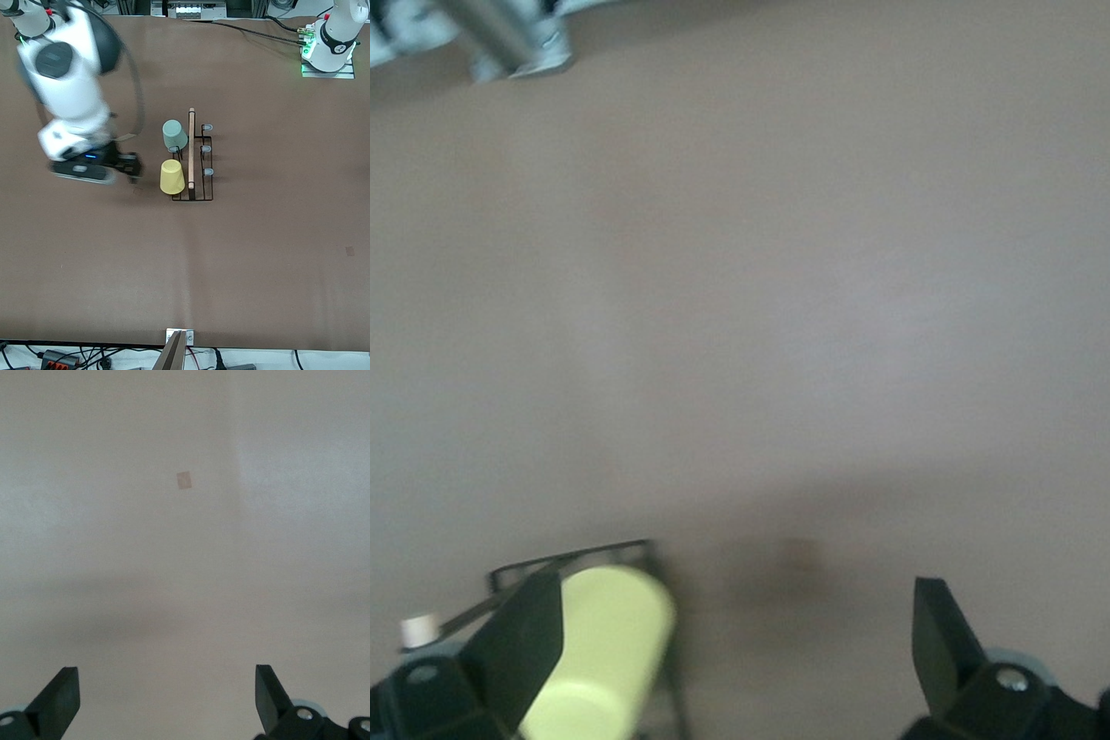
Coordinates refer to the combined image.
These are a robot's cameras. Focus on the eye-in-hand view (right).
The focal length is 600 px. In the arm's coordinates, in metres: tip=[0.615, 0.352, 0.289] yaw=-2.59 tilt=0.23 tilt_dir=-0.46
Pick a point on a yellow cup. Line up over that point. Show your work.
Yellow cup: pixel (603, 655)
Where the gripper would land: (812, 479)
Gap right in the image ≈ -0.103 m
Gap up in the image ≈ -0.078 m
Image right, in the arm's axes = (cos(yaw), sin(yaw)) = (cos(-2.59), sin(-2.59)) = (-0.852, -0.524)
Image up, in the arm's axes = (-sin(yaw), cos(yaw)) = (0.524, -0.852)
Move = gap right × image right + gap up × image up = -0.103 × (-0.852, -0.524) + (-0.078) × (0.524, -0.852) = (0.047, 0.120) m
Goal = tip + move = (0.615, 0.352) + (0.047, 0.120) = (0.662, 0.472) m
Distance to move = √(0.047² + 0.120²) = 0.129 m
Lined up before the move (within 0.02 m)? 0.129 ≥ 0.02, so no
